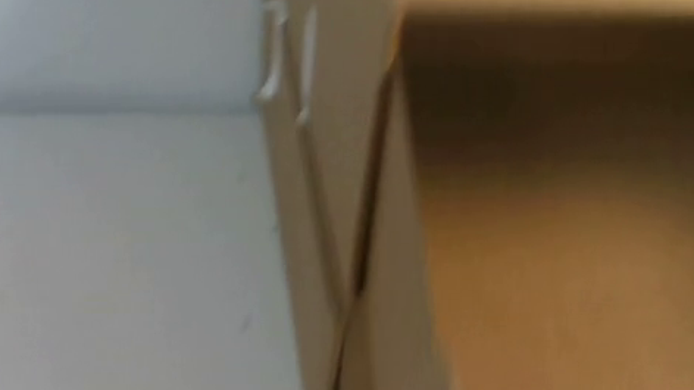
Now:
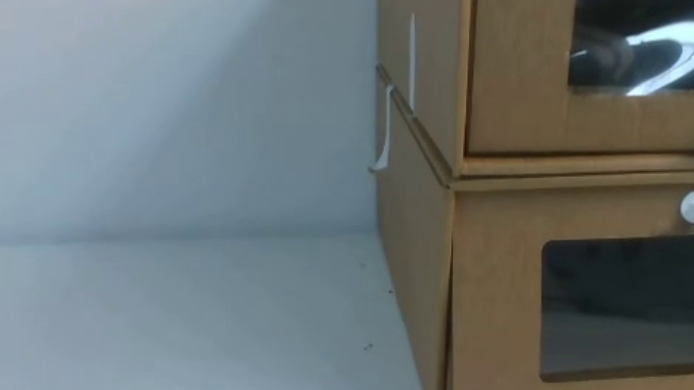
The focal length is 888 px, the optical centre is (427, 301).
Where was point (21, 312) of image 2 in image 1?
out of view
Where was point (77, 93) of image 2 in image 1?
out of view
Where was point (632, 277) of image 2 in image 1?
hidden
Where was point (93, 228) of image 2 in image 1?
out of view
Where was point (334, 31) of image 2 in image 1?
out of view
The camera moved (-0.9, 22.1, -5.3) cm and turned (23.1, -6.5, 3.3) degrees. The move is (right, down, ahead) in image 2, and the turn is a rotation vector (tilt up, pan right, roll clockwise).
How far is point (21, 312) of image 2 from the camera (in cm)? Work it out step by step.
Match in image 1: out of view, so can't triangulate
Estimated depth ~ 59.7 cm
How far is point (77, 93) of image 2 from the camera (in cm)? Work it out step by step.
Match in image 1: out of view, so can't triangulate
Estimated depth ~ 67.2 cm
